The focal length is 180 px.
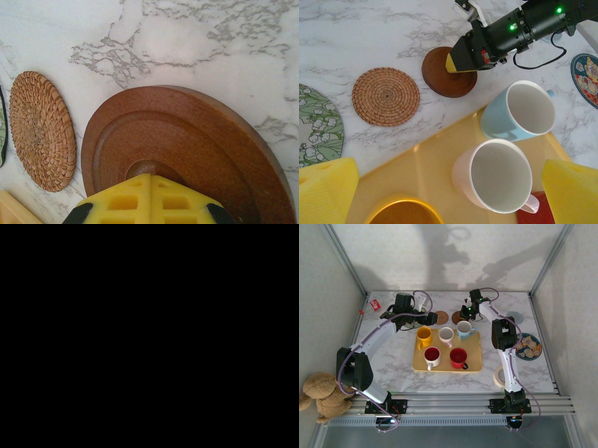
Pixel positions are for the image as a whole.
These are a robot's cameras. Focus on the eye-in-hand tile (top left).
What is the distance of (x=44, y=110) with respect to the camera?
0.145 metres

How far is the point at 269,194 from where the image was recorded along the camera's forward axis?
0.199 feet

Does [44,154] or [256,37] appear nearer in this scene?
[256,37]

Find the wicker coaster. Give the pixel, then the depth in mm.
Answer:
(42, 130), 153 mm

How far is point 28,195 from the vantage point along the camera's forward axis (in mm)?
208

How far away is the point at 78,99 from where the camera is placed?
12.6 centimetres

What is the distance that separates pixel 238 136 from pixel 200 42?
40 millimetres

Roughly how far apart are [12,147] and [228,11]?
0.250 metres

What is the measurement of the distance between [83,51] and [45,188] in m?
0.132

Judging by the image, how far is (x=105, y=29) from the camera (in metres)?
0.102

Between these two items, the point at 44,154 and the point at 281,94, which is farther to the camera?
the point at 44,154

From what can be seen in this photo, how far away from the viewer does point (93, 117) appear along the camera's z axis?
10.2 cm

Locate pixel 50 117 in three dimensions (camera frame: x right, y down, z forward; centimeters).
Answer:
(-7.7, 0.3, 14.1)

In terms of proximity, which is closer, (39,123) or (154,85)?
(154,85)

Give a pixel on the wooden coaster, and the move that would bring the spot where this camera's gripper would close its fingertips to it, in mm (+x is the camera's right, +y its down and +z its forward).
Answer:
[186,140], offset (15, -25, -19)

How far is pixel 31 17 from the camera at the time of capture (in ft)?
0.469

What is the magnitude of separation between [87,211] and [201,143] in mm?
47

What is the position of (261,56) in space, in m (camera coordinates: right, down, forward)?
(0.039, -0.020, 0.064)

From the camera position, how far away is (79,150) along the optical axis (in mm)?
135
